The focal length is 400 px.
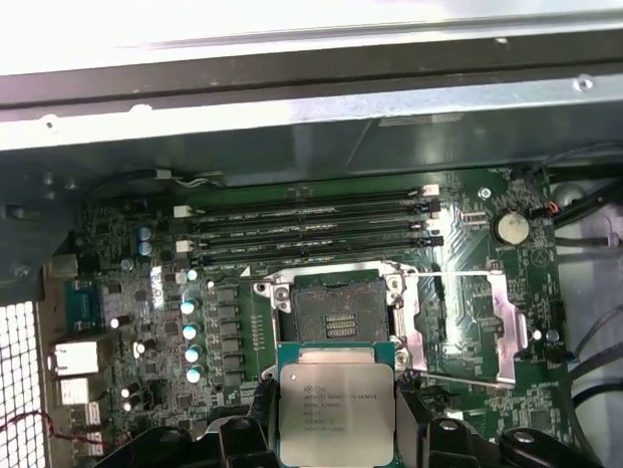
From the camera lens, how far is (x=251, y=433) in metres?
0.107

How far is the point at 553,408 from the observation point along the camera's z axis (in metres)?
0.251

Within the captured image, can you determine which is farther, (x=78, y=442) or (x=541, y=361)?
(x=541, y=361)

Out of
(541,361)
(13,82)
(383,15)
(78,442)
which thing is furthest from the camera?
(383,15)

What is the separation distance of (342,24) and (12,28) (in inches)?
8.75

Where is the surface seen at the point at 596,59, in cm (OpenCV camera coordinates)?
(7.4, -4.5, 10.2)

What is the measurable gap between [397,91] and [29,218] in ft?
0.534

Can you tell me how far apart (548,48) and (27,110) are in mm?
133

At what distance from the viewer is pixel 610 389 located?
258mm

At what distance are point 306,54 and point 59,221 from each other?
0.520 feet

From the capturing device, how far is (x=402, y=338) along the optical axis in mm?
244

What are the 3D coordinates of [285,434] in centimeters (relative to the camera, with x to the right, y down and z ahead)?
(-1.0, 7.5, 14.8)

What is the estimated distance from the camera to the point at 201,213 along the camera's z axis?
24.6cm

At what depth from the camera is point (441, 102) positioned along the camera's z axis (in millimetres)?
102

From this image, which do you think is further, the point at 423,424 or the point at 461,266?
the point at 461,266

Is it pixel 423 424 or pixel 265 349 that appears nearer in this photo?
pixel 423 424

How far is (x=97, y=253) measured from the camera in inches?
9.75

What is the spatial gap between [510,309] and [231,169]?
16.4cm

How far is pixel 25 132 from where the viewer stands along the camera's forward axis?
0.100m

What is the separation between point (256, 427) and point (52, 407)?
167mm

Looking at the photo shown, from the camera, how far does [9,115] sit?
10.0 cm

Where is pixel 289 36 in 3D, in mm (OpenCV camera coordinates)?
(-15, -136, 274)

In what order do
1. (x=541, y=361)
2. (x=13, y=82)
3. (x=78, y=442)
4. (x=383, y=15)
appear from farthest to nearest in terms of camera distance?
(x=383, y=15), (x=541, y=361), (x=78, y=442), (x=13, y=82)
